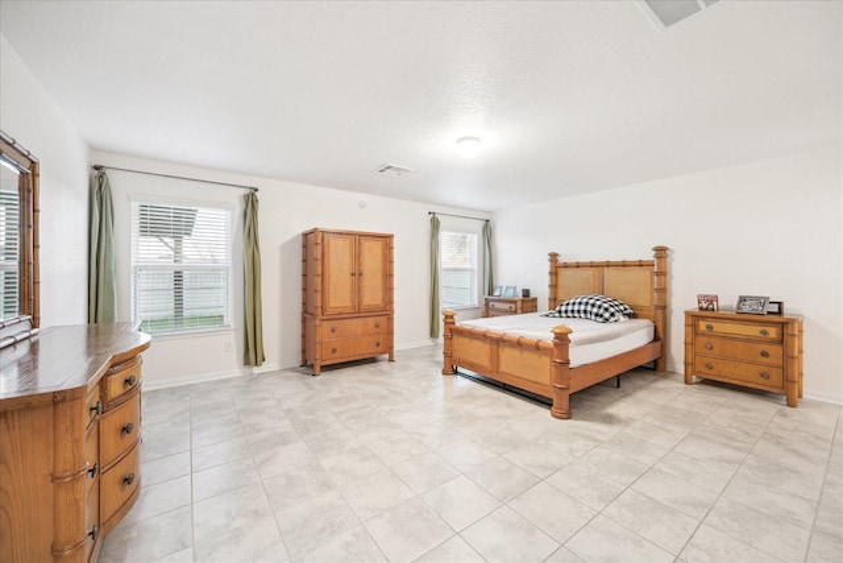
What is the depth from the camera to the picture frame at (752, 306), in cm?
351.5
